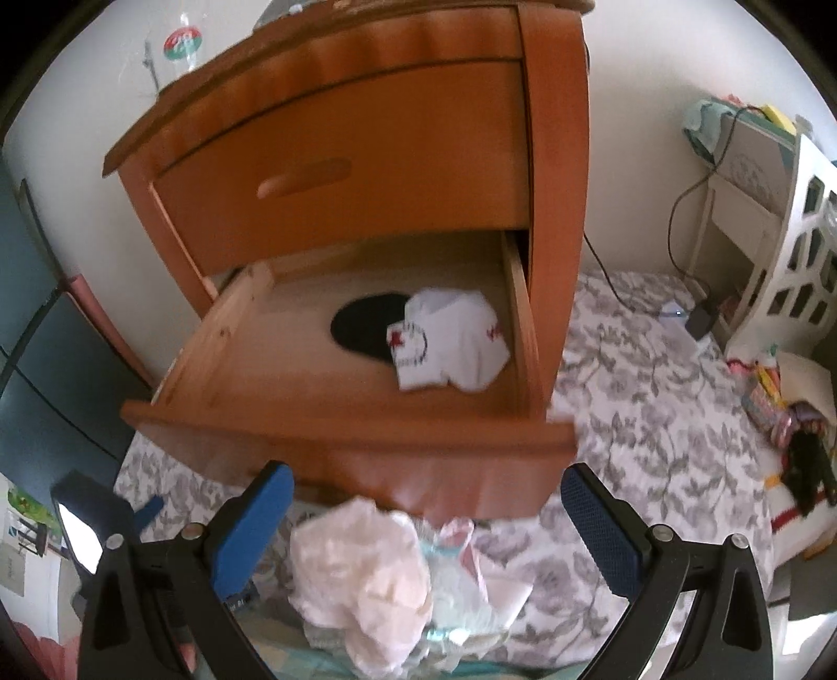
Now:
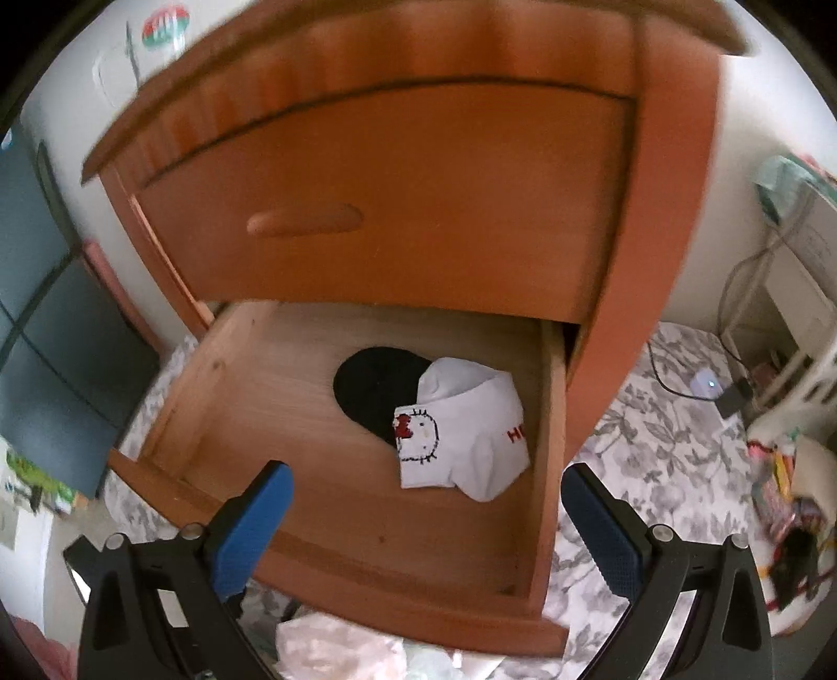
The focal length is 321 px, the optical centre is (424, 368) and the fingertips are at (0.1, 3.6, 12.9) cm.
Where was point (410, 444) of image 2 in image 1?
[404, 350]
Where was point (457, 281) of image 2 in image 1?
[425, 206]
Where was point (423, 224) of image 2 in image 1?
[396, 166]
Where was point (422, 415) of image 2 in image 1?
[411, 328]
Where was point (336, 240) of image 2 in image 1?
[331, 190]
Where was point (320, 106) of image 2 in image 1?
[319, 93]
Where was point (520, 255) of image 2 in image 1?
[467, 178]
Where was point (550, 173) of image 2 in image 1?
[477, 119]
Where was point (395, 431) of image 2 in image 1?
[389, 345]
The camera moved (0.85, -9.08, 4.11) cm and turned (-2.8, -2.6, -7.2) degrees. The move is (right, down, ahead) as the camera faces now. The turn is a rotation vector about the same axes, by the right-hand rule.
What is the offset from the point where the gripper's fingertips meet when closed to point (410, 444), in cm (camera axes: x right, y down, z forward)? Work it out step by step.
Same point in image 1: (404, 350)
Lens distortion: small
Corrected for the turn = (404, 350) rotated by (2.8, 2.6, 7.2) degrees = (422, 333)
Shift in y = 333 − 444 = -111 px
Pixels from centre = 333 − 368 = -35 px
Depth = (focal length × move down − pixels from centre × move ahead) / shift = (321 × (-9.08) − (-35) × 4.11) / (-111) = (-2914.68 − (-143.85)) / (-111) = -2770.83 / (-111) = 25.0 cm
Right of the camera = (x − centre x) × depth / focal length = (410 − 424) × 25.0 / 321 = -1.1 cm
Down from the camera = (y − centre y) × depth / focal length = (444 − 368) × 25.0 / 321 = 5.9 cm
Offset = (right, down, depth) − fingertips = (-1.1, 5.9, 25.0) − (0.1, 3.6, 12.9) = (-1.2, 2.3, 12.1) cm
Between the fingers? no
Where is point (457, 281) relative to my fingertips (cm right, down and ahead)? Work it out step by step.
Same point in image 1: (425, 206)
Lens distortion: too large to triangulate
Estimated depth ≈ 20.2 cm
Right of the camera ≈ 2.2 cm
Down from the camera ≈ -5.6 cm
Offset = (right, down, depth) − fingertips = (2.2, -5.6, 20.2) − (0.1, 3.6, 12.9) = (2.1, -9.2, 7.3) cm
Between the fingers? no
